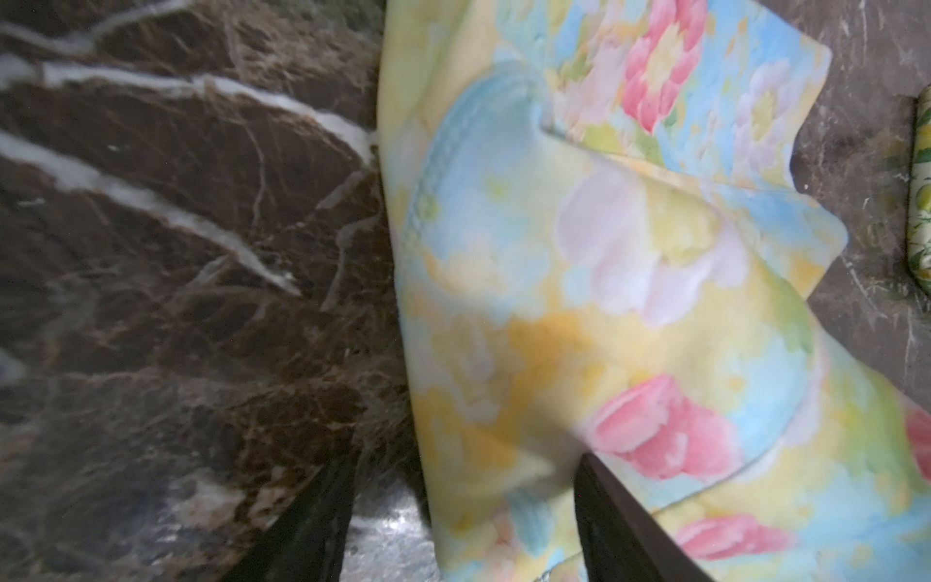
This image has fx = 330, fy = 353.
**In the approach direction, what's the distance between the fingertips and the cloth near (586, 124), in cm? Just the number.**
6.8

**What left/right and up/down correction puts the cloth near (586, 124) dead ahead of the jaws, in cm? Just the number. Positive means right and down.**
4.7, -8.5

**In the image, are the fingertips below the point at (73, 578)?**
no

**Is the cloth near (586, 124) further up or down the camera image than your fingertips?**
up

